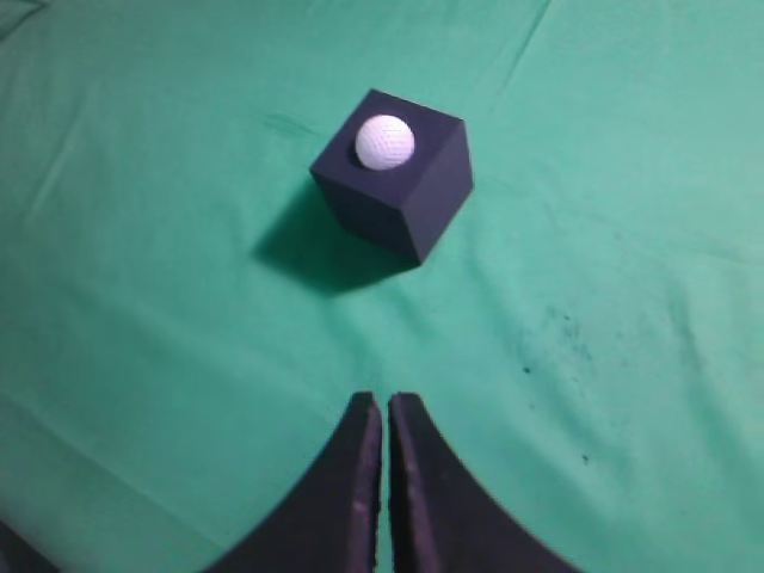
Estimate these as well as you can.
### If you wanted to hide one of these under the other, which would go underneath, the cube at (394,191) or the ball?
the ball

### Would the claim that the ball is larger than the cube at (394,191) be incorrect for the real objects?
yes

